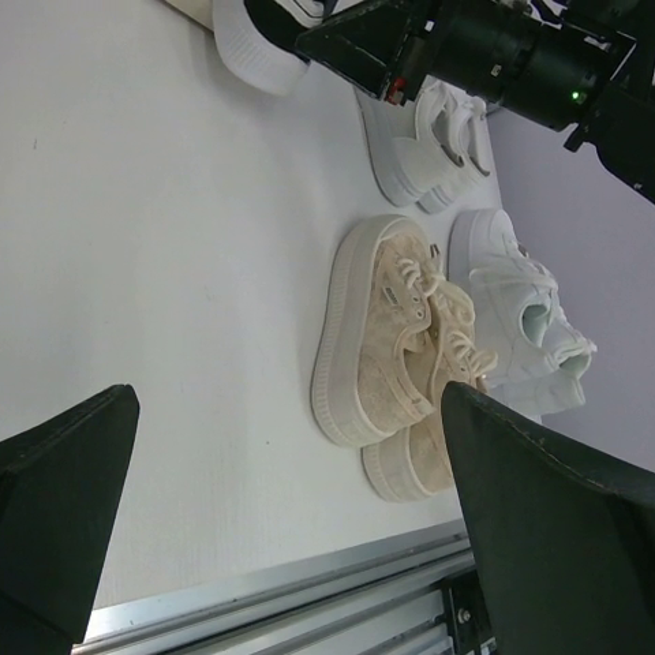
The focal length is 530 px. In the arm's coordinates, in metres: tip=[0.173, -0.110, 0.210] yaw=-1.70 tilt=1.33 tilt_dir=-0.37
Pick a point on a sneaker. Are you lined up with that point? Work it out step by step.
Sneaker: pixel (366, 399)
Going straight down, the gripper lands at: (26, 457)
Offset right in the image ≈ 0.233 m
Offset up in the image ≈ 0.064 m
Image right, in the arm's axes = (cos(yaw), sin(yaw)) = (cos(-1.70), sin(-1.70)) = (-0.129, -0.992)
Image up, in the arm's axes = (-sin(yaw), cos(yaw)) = (0.992, -0.129)
Move = offset right × image right + offset up × image up = 0.233 × (-0.129, -0.992) + 0.064 × (0.992, -0.129) = (0.033, -0.239) m
New position = tip + move = (0.173, -0.110) + (0.033, -0.239) = (0.206, -0.349) m
Distance to move = √(0.033² + (-0.239)²) = 0.241 m
Lined up (within 0.02 m)? 0.241 ≥ 0.02, so no
